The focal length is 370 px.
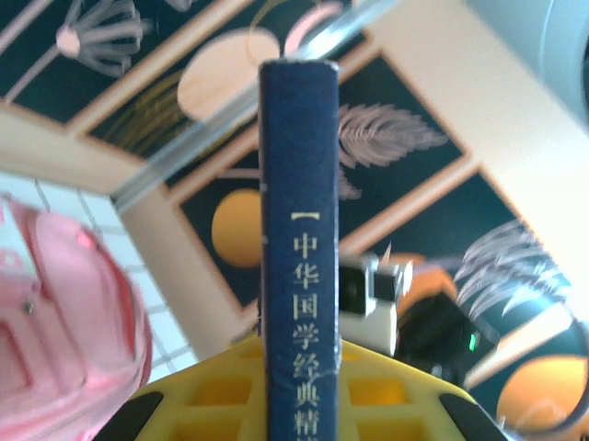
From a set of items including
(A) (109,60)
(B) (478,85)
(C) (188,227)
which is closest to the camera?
(A) (109,60)

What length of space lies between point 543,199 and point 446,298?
58.6 cm

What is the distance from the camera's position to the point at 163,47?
2.044 ft

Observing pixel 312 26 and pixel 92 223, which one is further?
pixel 312 26

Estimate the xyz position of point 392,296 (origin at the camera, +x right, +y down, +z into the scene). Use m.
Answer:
(0.071, 0.052, 0.258)

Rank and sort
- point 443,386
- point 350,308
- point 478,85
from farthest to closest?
1. point 478,85
2. point 350,308
3. point 443,386

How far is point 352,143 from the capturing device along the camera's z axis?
831mm

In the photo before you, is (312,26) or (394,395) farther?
(312,26)

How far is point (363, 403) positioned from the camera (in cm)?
6.7

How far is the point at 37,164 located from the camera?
67.6cm

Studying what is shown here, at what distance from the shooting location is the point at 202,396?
0.231ft

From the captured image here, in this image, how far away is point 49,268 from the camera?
1.357ft

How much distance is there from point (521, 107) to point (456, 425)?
887 millimetres

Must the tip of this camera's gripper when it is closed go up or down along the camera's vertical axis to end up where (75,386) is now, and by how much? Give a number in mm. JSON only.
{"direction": "down", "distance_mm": 137}

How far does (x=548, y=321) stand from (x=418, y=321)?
581 millimetres

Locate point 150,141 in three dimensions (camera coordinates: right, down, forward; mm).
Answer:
(-325, -187, 828)

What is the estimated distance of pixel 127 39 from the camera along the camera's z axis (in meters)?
0.571

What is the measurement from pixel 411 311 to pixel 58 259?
405 millimetres

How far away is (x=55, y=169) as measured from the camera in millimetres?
713

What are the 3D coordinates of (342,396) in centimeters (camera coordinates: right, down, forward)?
(0.9, 3.0, 6.3)

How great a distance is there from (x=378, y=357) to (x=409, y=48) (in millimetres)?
894

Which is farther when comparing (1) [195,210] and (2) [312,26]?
(1) [195,210]

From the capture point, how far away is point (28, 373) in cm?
33.7

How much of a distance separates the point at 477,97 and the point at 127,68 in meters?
0.701

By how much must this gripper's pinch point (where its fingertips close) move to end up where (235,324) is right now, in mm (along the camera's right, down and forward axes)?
(-136, 205, 755)

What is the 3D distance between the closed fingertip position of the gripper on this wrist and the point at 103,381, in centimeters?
41.4

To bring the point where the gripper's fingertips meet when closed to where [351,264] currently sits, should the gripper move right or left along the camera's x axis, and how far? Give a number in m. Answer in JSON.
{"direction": "right", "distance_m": 0.040}
